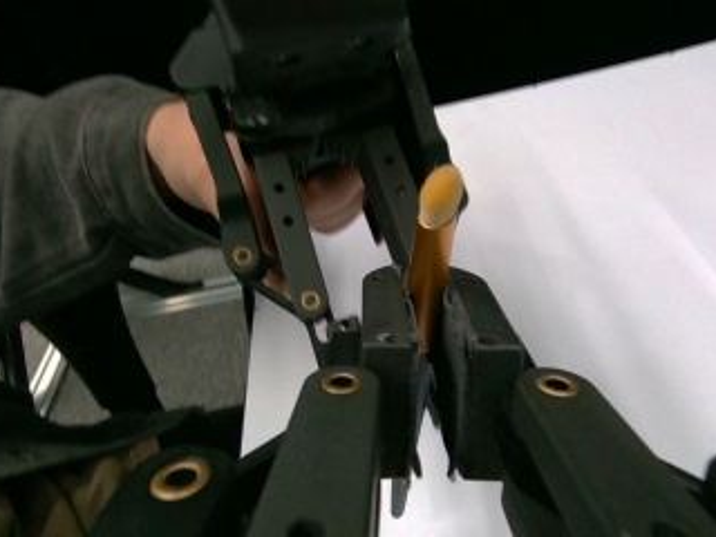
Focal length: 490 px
the surface at (166, 280) distance from the surface at (688, 372) (cm) ... 129
the surface at (36, 231) depth (cm) ... 28
nearer of the surface at (166, 280) and the surface at (688, 372) ... surface at (688, 372)
the surface at (553, 274) camera range (cm) ... 29
estimated depth of the surface at (352, 124) (cm) ... 15
the surface at (54, 363) distance from lens (cm) ... 123
Euclidean the surface at (352, 124)–the surface at (531, 399) (cm) ... 11
